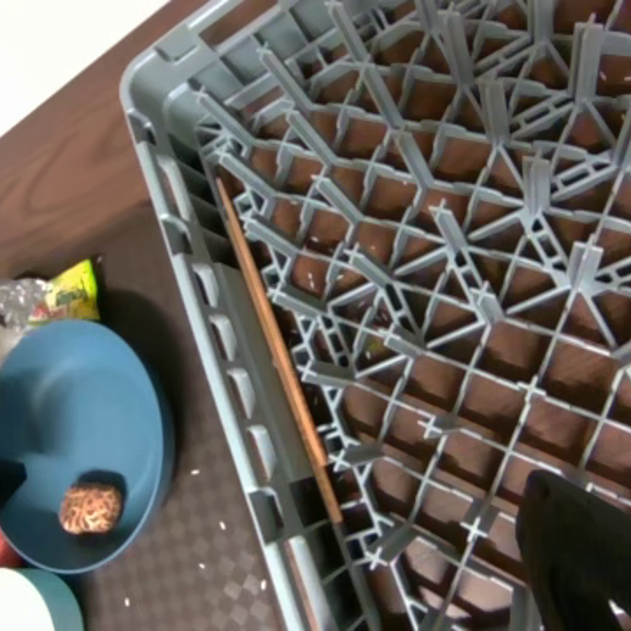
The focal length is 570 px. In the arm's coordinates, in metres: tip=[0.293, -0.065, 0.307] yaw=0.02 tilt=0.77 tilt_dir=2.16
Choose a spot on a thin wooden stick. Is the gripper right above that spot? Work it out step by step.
Thin wooden stick: pixel (256, 290)
Where the gripper would land: (467, 452)
Offset right in the picture ~ -0.139 m
Offset up in the picture ~ 0.116 m
Picture right, in the arm's axes = (cos(yaw), sin(yaw)) = (cos(0.02), sin(0.02)) = (1.000, 0.020)
Picture up, in the arm's axes = (-sin(yaw), cos(yaw)) = (-0.020, 1.000)
Move = offset right * picture right + offset up * picture up = -0.139 * (1.000, 0.020) + 0.116 * (-0.020, 1.000) = (-0.141, 0.113) m
Goal = tip + move = (0.293, -0.065) + (-0.141, 0.113) = (0.152, 0.048) m
Length of the move = sqrt((-0.141)**2 + 0.113**2) = 0.181 m
Lined up (within 0.02 m)? 0.181 >= 0.02, so no
